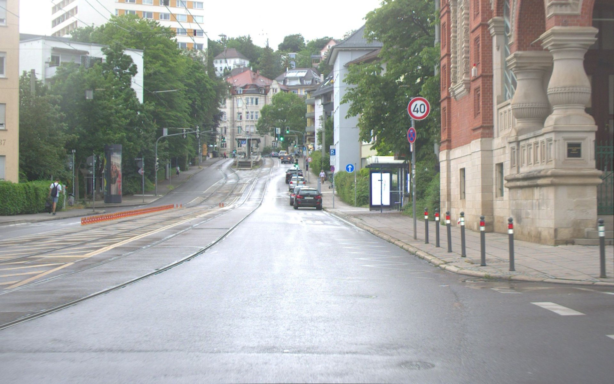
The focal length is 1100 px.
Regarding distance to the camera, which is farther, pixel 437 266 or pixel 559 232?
pixel 559 232

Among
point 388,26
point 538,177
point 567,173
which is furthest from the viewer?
point 388,26

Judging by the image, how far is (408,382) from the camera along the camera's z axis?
25.7 ft

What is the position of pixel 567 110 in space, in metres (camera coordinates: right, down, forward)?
(5.52, -1.61, 23.02)

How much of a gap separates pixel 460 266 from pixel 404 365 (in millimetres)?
10835

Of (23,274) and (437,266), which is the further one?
(437,266)

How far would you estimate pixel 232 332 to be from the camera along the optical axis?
1027 centimetres

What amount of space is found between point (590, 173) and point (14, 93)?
1655 inches

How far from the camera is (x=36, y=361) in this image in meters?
8.74

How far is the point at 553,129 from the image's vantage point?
925 inches

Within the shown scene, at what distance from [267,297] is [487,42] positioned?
20386mm

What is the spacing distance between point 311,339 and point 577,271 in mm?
8220

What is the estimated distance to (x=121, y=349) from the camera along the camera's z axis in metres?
9.31

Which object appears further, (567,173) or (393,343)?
(567,173)

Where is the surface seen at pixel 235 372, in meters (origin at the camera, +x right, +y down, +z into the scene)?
(-0.52, 1.37, 8.19)

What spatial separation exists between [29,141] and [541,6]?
1523 inches

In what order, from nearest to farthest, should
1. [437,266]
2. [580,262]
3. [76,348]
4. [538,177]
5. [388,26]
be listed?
[76,348]
[580,262]
[437,266]
[538,177]
[388,26]

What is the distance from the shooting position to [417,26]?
49562 millimetres

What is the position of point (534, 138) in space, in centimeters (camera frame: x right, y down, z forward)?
(540, -117, 2577)

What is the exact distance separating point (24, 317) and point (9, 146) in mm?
48226

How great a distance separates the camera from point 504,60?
3083cm

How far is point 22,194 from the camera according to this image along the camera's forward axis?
178 feet

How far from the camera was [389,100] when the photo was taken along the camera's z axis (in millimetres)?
48987
